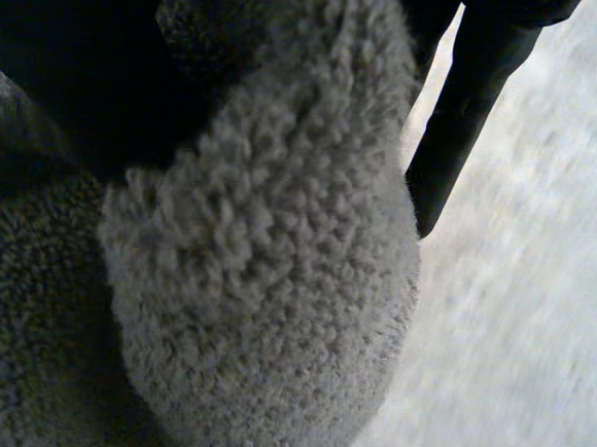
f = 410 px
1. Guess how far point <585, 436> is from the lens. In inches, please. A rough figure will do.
About 21 in from the camera.
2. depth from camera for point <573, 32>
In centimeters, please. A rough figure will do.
Maybe 73 cm.
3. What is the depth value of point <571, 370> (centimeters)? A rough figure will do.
Estimated at 56 cm.
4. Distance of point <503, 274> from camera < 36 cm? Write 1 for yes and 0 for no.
0
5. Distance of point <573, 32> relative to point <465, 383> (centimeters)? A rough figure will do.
Somewhere around 65 cm.
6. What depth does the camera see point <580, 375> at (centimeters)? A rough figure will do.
56 cm from the camera.
